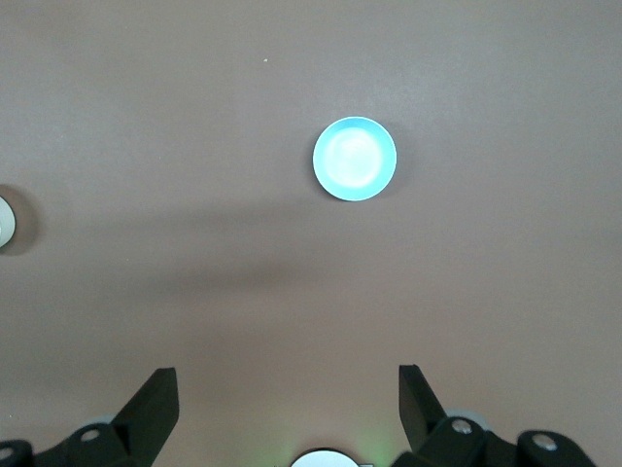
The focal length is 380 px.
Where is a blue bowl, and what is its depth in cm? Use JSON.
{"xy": [356, 159], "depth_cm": 58.4}
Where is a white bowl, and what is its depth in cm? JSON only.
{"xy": [7, 221], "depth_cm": 60.8}
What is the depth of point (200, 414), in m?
0.70
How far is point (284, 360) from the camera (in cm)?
67.2
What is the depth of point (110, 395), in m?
0.70
